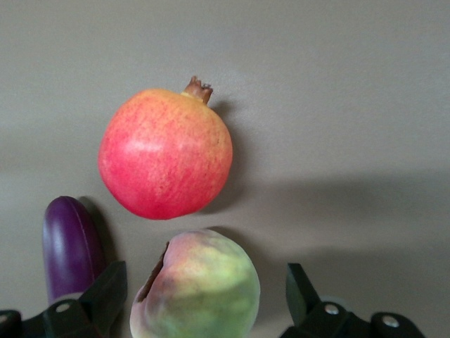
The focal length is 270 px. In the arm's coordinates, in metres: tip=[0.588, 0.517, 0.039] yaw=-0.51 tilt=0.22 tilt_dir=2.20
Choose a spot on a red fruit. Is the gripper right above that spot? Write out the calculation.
Red fruit: pixel (166, 151)
Spot straight below the gripper: (208, 269)
Gap right in the image ≈ -0.014 m
Gap up in the image ≈ 0.069 m
Image right, in the arm's axes = (cos(yaw), sin(yaw)) = (cos(-0.51), sin(-0.51)) = (0.873, -0.488)
Image up, in the arm's axes = (-sin(yaw), cos(yaw)) = (0.488, 0.873)
Move = gap right × image right + gap up × image up = -0.014 × (0.873, -0.488) + 0.069 × (0.488, 0.873) = (0.021, 0.067) m
Goal = tip + move = (0.588, 0.517) + (0.021, 0.067) = (0.609, 0.584) m
Length of the move = √(0.021² + 0.067²) = 0.070 m
Lined up (within 0.02 m)? 0.070 ≥ 0.02, so no
